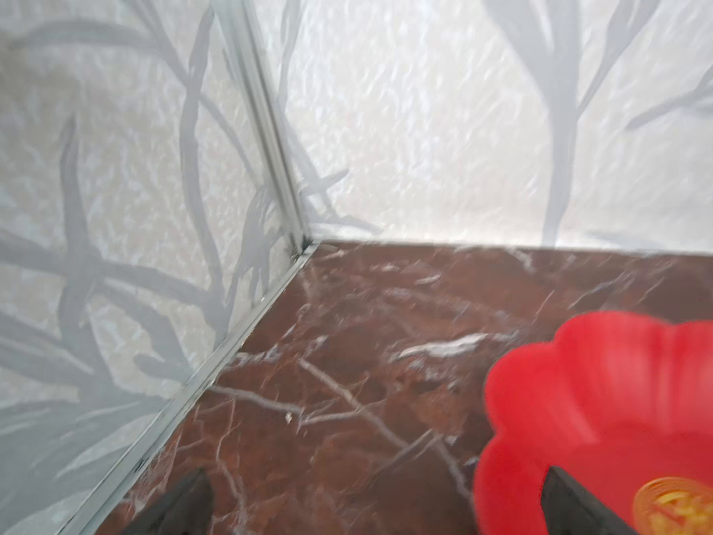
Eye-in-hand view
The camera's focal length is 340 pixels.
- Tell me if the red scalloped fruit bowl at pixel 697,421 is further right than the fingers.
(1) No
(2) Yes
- 2
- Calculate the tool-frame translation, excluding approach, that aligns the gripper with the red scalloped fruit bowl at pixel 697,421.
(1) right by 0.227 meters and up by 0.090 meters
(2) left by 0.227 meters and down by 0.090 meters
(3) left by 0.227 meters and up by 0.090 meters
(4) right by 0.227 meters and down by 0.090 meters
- 4
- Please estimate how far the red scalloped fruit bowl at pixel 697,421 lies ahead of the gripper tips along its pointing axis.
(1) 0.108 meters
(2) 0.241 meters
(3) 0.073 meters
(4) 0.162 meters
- 1
